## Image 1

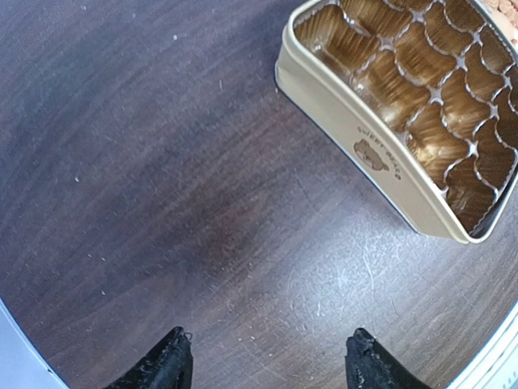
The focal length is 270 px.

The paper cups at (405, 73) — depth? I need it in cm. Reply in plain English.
The z-distance from the camera to the paper cups at (405, 73) is 14.2 cm.
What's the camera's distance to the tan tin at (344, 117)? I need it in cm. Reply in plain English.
The distance between the camera and the tan tin at (344, 117) comes out to 14.8 cm.
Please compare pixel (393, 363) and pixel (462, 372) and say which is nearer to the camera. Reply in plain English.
Out of pixel (393, 363) and pixel (462, 372), closest to the camera is pixel (393, 363).
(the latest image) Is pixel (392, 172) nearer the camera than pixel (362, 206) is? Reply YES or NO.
YES
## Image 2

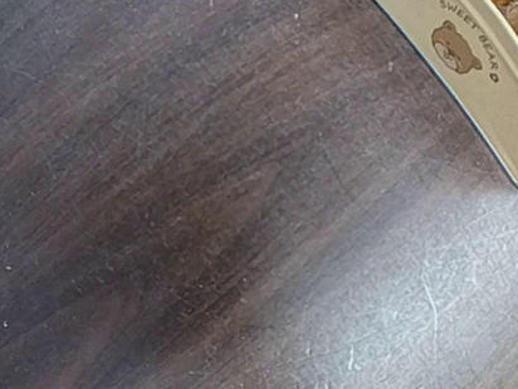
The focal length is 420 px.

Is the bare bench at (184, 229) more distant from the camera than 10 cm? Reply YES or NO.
YES
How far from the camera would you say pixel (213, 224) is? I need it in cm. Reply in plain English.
The range from the camera to pixel (213, 224) is 17.5 cm.
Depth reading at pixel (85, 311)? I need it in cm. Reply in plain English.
From where the picture was taken, pixel (85, 311) is about 16.8 cm away.
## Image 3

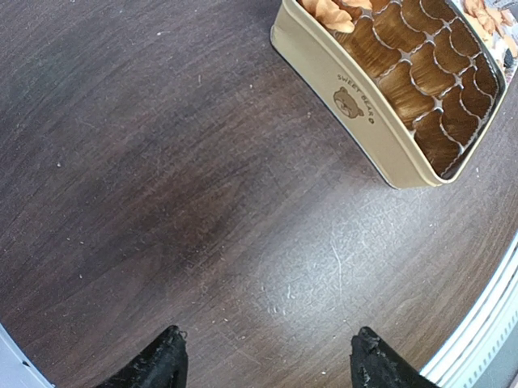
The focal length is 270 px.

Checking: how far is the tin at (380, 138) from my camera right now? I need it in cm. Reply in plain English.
Seen from the camera, the tin at (380, 138) lies at a depth of 17.9 cm.
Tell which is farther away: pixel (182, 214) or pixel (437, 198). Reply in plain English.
Comparing how far pixel (182, 214) and pixel (437, 198) are from the camera, the farther is pixel (437, 198).
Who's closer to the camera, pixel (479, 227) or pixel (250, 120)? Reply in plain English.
Checking pixel (479, 227) against pixel (250, 120), the one with less depth is pixel (250, 120).
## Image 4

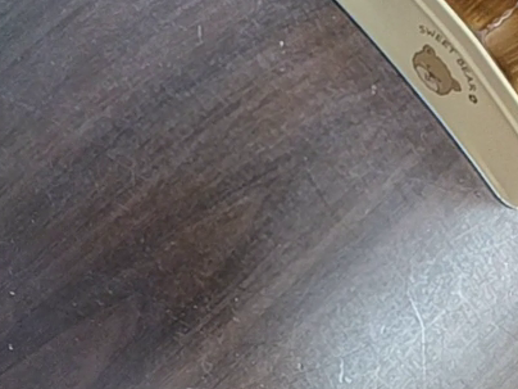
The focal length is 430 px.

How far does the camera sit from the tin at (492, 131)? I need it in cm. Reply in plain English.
Along the camera's viewing axis, the tin at (492, 131) is 17.0 cm out.
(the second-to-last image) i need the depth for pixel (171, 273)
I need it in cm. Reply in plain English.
Looking through the camera, pixel (171, 273) is about 18.1 cm away.
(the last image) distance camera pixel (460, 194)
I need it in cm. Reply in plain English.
Seen from the camera, pixel (460, 194) lies at a depth of 20.0 cm.
